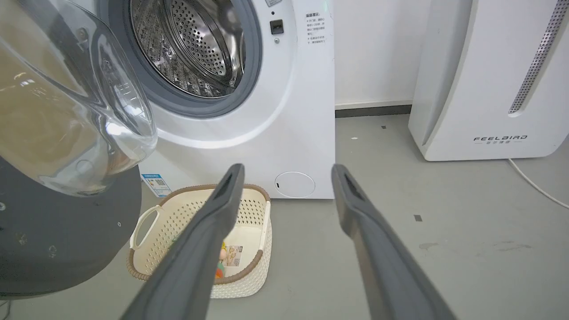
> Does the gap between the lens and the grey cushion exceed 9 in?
not in this picture
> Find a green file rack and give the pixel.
no green file rack in view
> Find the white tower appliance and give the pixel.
column 488, row 80
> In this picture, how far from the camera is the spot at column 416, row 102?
approximately 29.2 in
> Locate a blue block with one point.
not in frame
